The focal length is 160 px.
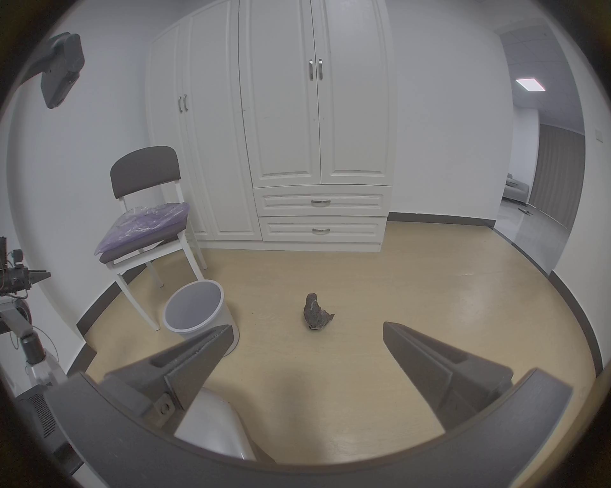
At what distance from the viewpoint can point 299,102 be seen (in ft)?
2.157

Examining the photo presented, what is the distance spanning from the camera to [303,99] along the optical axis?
64.6 cm

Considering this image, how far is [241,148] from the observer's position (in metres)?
0.803

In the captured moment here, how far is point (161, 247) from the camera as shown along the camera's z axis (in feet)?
1.649

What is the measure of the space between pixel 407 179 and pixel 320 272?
3.764 ft

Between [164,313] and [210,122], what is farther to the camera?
[210,122]

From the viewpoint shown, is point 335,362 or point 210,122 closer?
point 335,362

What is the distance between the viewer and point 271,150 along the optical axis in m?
0.799

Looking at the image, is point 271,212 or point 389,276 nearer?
point 389,276

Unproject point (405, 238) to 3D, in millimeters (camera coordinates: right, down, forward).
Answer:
(794, -49, 1200)

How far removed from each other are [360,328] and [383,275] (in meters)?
0.378

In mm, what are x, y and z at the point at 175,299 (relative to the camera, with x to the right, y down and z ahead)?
(-476, 199, 486)

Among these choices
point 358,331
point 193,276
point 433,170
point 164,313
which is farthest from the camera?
point 433,170

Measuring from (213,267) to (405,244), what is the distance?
1.384m

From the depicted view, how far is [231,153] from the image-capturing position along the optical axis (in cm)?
82.2

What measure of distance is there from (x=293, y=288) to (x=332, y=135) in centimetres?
80.2

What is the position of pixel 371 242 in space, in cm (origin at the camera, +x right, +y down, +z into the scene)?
(41.8, -1.5, 101.6)

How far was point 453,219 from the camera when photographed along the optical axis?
53.73 inches

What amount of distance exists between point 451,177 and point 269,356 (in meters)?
1.933

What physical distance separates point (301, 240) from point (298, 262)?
0.501 ft

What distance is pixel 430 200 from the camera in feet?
4.323

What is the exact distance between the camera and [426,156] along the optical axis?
1130 millimetres

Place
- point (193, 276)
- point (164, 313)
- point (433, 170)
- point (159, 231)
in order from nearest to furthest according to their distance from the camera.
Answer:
point (164, 313), point (159, 231), point (193, 276), point (433, 170)
